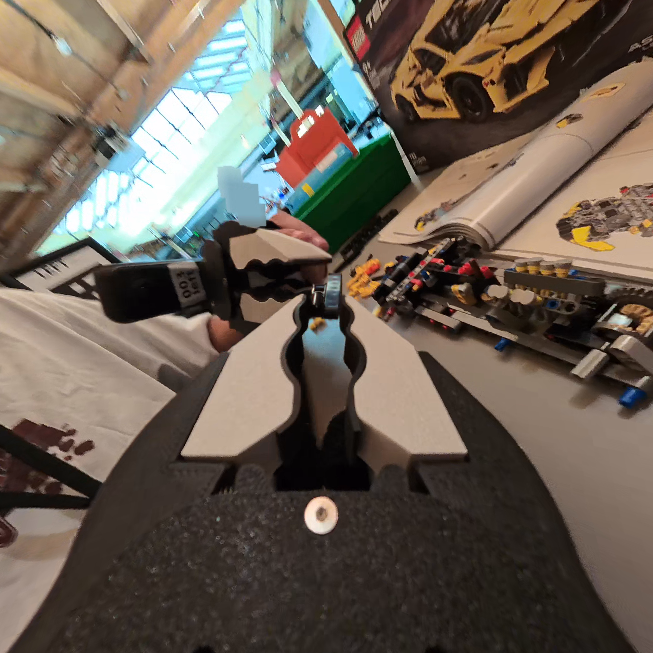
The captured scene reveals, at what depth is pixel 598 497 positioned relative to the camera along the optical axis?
0.112 meters

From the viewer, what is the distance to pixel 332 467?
0.215m

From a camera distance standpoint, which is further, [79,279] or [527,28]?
[79,279]

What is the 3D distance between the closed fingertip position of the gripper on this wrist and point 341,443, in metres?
0.133

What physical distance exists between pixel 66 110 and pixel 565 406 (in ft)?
17.012

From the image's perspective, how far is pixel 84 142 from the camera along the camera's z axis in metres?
3.818

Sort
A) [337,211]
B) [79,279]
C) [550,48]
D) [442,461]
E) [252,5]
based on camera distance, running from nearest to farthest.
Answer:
[442,461]
[550,48]
[337,211]
[79,279]
[252,5]

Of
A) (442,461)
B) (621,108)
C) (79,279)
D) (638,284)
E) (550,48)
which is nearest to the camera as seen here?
(442,461)

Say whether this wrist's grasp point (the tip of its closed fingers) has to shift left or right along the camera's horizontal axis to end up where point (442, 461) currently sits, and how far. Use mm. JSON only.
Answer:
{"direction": "right", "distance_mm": 27}

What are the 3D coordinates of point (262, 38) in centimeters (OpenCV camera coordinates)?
(-117.2, -524.4, 498.4)

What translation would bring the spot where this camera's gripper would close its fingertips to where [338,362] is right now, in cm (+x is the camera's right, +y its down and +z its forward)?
(1.4, 5.5, 15.8)

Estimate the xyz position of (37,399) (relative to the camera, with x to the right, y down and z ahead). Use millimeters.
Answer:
(-278, 70, 264)

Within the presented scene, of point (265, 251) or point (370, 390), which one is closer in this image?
point (370, 390)

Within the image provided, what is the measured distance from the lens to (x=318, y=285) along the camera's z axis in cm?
15.5

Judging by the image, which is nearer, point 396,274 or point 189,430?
point 189,430

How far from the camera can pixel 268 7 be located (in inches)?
179.02

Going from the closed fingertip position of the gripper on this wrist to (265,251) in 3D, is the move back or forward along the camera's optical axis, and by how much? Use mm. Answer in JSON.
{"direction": "forward", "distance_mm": 32}

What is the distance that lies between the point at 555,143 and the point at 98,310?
55.2cm

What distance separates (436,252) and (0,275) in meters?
0.827

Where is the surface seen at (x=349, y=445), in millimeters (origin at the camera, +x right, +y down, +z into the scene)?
(18, 93, 215)

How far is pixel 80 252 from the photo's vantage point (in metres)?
0.707

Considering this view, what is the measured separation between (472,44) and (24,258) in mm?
6054

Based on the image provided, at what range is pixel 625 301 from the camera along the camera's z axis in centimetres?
13.4

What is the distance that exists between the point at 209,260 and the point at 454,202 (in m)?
0.317

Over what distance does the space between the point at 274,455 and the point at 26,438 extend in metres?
0.308

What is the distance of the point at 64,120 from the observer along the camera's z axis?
3.603 metres

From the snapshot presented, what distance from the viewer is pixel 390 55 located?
1.354ft
